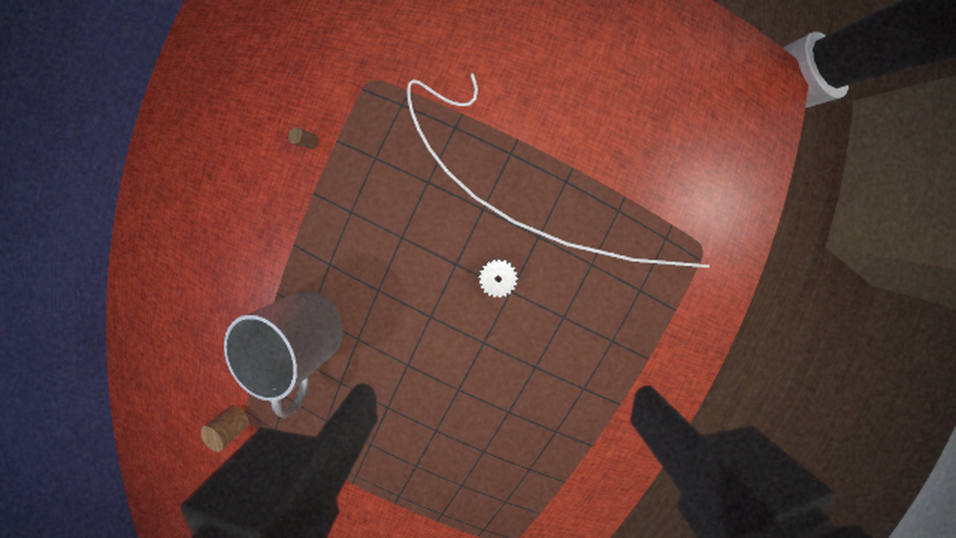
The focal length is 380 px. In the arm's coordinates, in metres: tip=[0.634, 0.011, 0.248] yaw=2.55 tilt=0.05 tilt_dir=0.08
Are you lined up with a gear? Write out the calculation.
Gear: at (495, 283)
Where the gripper would land: (501, 287)
Gap right in the picture ≈ -0.005 m
Gap up in the picture ≈ 0.004 m
Picture right, in the arm's axes = (cos(yaw), sin(yaw)) = (cos(2.55), sin(2.55)) = (-0.830, 0.558)
Picture up, in the arm's axes = (-sin(yaw), cos(yaw)) = (-0.558, -0.830)
Move = gap right × picture right + gap up × picture up = -0.005 × (-0.830, 0.558) + 0.004 × (-0.558, -0.830) = (0.002, -0.006) m
New position = tip + move = (0.634, 0.011) + (0.002, -0.006) = (0.636, 0.005) m
Distance to move = √(0.002² + (-0.006)²) = 0.006 m
Lined up (within 0.02 m)? 0.006 < 0.02, so yes
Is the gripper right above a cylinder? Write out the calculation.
Cylinder: at (303, 138)
Where the gripper would land: (501, 287)
Gap right in the picture ≈ -0.188 m
Gap up in the picture ≈ 0.138 m
Picture right, in the arm's axes = (cos(yaw), sin(yaw)) = (cos(2.55), sin(2.55)) = (-0.830, 0.558)
Picture up, in the arm's axes = (-sin(yaw), cos(yaw)) = (-0.558, -0.830)
Move = gap right × picture right + gap up × picture up = -0.188 × (-0.830, 0.558) + 0.138 × (-0.558, -0.830) = (0.079, -0.219) m
New position = tip + move = (0.634, 0.011) + (0.079, -0.219) = (0.713, -0.208) m
Distance to move = √(0.079² + (-0.219)²) = 0.233 m
Lined up (within 0.02 m)? 0.233 ≥ 0.02, so no
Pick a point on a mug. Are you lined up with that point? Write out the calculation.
Mug: at (269, 354)
Where the gripper would land: (501, 287)
Gap right in the picture ≈ -0.229 m
Gap up in the picture ≈ -0.074 m
Picture right, in the arm's axes = (cos(yaw), sin(yaw)) = (cos(2.55), sin(2.55)) = (-0.830, 0.558)
Picture up, in the arm's axes = (-sin(yaw), cos(yaw)) = (-0.558, -0.830)
Move = gap right × picture right + gap up × picture up = -0.229 × (-0.830, 0.558) + (-0.074) × (-0.558, -0.830) = (0.231, -0.066) m
New position = tip + move = (0.634, 0.011) + (0.231, -0.066) = (0.865, -0.055) m
Distance to move = √(0.231² + (-0.066)²) = 0.240 m
Lined up (within 0.02 m)? 0.240 ≥ 0.02, so no
